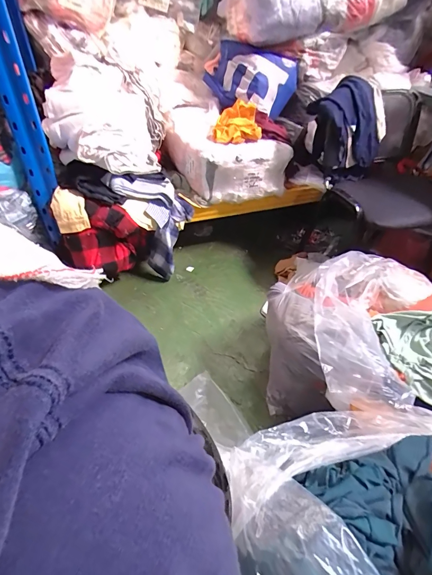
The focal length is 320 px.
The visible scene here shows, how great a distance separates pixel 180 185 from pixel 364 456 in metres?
1.29

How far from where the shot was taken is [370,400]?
2.517 ft

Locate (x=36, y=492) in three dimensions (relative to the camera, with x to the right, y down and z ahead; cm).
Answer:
(-5.4, 6.2, 9.7)

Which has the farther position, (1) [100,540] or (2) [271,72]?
(2) [271,72]

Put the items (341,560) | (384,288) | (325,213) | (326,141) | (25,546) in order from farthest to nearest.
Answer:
(325,213), (326,141), (384,288), (341,560), (25,546)

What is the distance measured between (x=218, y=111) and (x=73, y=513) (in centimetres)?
170.4

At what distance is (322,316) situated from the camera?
85.2 centimetres

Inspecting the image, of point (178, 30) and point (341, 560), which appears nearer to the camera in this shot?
point (341, 560)

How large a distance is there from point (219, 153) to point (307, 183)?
21.62 inches

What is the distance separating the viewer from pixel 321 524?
1.253 ft

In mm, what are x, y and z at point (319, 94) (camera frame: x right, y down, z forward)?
(495, -922, 1550)

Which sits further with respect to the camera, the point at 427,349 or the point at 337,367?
the point at 427,349

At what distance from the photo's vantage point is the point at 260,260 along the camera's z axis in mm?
1759

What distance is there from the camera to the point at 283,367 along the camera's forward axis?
102.0 centimetres

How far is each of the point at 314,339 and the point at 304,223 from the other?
1.15 meters

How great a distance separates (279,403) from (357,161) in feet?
3.38

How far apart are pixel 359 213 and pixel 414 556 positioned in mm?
1106

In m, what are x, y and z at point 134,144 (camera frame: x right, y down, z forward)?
(-0.310, -0.542, 1.229)

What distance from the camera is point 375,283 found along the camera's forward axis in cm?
100.8

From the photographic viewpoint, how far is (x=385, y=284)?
996 mm

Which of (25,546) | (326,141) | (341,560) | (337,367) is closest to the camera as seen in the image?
(25,546)

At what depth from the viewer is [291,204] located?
1.63m

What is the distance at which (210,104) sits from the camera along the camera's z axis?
5.154 feet
